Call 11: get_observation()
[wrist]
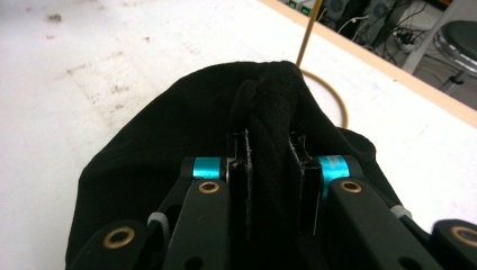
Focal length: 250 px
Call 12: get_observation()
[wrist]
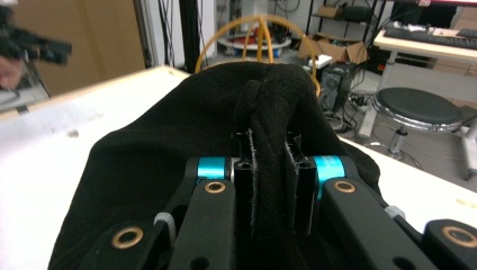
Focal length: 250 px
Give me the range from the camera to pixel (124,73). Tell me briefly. Around 201.2cm.
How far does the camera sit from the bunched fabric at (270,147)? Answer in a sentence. The depth is 9.2cm.
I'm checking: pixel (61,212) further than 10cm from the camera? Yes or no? Yes.
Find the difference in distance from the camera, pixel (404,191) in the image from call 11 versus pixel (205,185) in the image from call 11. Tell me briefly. 17.9cm, approximately.
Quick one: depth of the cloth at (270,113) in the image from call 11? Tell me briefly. Roughly 10.6cm from the viewpoint.
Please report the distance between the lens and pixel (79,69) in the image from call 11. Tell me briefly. 32.0cm from the camera.
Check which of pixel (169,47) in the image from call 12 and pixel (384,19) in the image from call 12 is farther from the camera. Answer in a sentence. The more distant is pixel (384,19) in the image from call 12.
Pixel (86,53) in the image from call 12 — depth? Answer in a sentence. The depth is 175.7cm.
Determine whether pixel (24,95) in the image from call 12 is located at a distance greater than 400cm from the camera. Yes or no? No.
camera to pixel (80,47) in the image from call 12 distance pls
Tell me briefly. About 171.7cm from the camera.
